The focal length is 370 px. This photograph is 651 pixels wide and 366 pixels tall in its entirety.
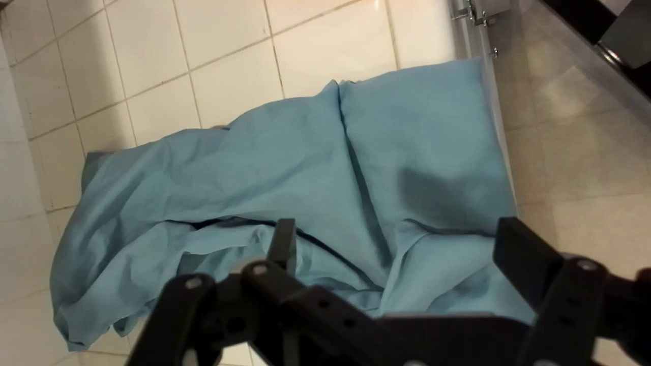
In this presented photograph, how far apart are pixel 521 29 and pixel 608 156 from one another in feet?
1.382

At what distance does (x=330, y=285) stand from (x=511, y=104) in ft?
3.269

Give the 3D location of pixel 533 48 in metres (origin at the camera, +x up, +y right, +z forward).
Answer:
(0.385, 0.577, 1.050)

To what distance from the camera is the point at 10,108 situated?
1.846ft

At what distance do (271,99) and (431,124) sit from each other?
168 mm

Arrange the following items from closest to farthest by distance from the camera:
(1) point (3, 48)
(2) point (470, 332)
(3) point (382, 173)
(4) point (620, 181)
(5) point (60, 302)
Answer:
(2) point (470, 332), (3) point (382, 173), (5) point (60, 302), (1) point (3, 48), (4) point (620, 181)

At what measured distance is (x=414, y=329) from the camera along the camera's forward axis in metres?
0.090

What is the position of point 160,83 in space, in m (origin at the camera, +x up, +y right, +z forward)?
(0.117, -0.190, 0.426)

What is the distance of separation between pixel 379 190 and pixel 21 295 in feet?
1.851

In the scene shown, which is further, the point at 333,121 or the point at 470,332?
the point at 333,121

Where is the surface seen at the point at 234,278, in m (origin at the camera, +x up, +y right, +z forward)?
(-0.030, -0.030, 0.119)

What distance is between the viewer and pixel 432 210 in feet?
0.885

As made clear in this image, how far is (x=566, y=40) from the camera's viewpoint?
1.011 meters

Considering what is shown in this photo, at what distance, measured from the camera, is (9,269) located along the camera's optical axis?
0.533 m

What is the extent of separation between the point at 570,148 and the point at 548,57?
0.260 metres

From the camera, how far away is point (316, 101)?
292 mm

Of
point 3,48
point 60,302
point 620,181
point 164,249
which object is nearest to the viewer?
point 164,249

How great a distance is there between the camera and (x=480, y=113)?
0.247m

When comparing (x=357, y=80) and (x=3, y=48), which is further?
(x=3, y=48)

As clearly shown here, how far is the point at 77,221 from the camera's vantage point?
1.280 ft

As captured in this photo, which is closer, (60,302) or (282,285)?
(282,285)

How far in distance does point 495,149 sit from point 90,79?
493 mm

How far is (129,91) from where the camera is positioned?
0.453m
